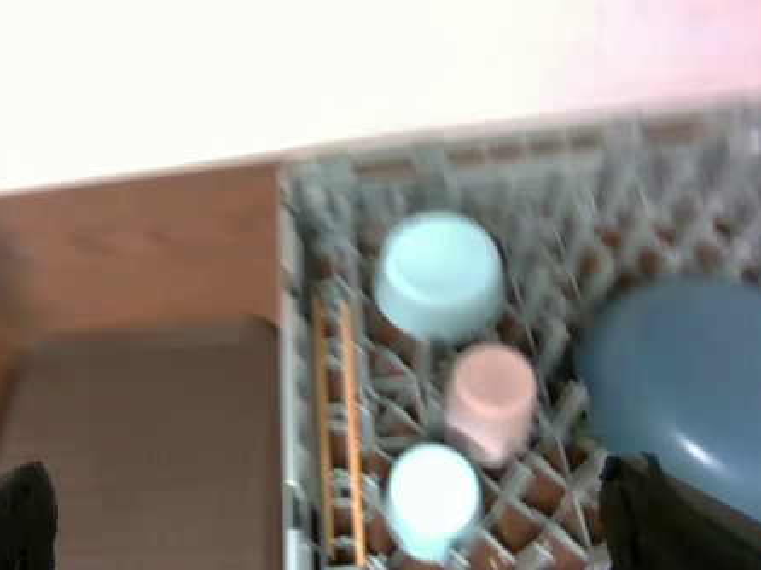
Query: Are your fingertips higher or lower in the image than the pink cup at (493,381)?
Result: lower
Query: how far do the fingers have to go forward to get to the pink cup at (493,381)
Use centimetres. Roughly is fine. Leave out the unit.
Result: 27
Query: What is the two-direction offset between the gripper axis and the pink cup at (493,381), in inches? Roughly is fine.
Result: 5 right, 6 down
